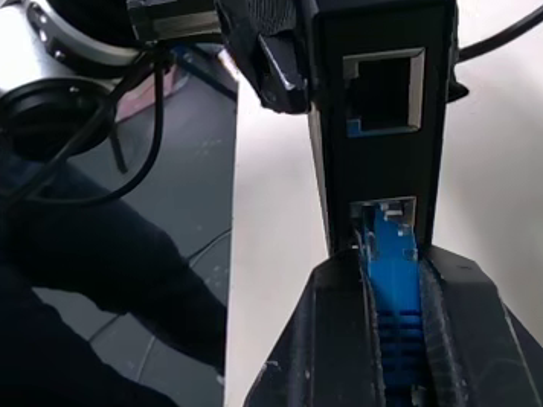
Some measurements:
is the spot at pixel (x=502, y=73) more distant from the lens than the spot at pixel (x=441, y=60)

Yes.

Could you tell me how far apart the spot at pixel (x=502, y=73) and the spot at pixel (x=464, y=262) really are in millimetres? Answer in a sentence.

The distance is about 263 millimetres.

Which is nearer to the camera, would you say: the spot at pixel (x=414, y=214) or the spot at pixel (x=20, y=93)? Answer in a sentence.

The spot at pixel (x=414, y=214) is the nearer one.

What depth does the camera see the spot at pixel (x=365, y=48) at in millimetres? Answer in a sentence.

It's roughly 81 millimetres from the lens.

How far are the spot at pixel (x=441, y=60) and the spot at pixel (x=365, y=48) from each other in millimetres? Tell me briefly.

roughly 12 millimetres

